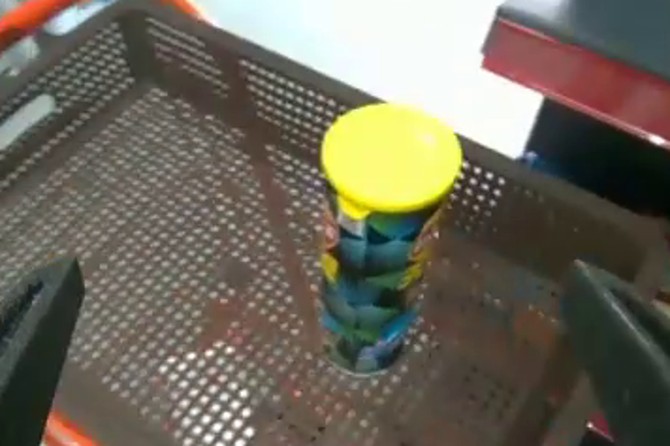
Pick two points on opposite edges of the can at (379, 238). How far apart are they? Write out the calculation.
Real size ≈ 6.4 cm
Endpoints: (325, 238), (436, 239)
Apparent size = sqrt((436 - 325)^2 + (239 - 238)^2) = 111 px
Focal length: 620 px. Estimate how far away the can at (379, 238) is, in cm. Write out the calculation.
Depth = focal length * real size / apparent size = 620 * 6.4 / 111 = 35.7 cm
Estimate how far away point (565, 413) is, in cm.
38.7
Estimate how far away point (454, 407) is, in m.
0.473
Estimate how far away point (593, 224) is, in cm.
47.3
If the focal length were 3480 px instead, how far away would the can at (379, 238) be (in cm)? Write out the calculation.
Depth = focal length * real size / apparent size = 3480 * 6.4 / 111 = 200.6 cm
